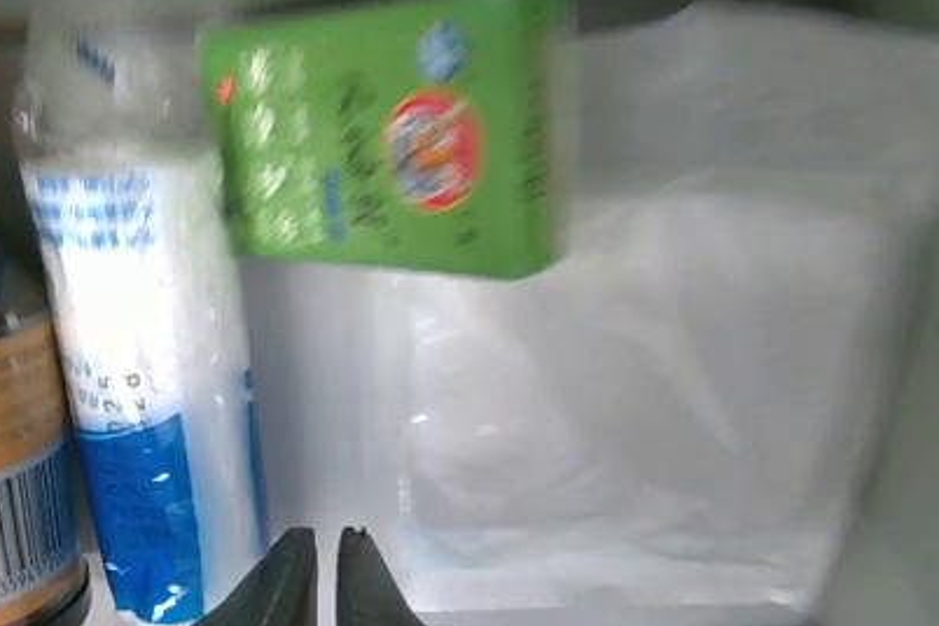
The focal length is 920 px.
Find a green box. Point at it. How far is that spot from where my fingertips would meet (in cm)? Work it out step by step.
Where the fingertips would meet: at (326, 551), depth ≈ 14.9 cm
Green box: at (379, 127), depth ≈ 12.2 cm
Forward = object depth − fingertip depth = 12.2 − 14.9 = -2.7 cm
Right of the fingertips ≈ 0.8 cm
Down from the fingertips ≈ -6.0 cm
Distance = √(forward² + right² + down²) = √((-2.7)² + 0.8² + (-6.0)²) = 6.6 cm
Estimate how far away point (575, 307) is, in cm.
14.6
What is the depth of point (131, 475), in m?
0.147
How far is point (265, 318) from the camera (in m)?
0.169
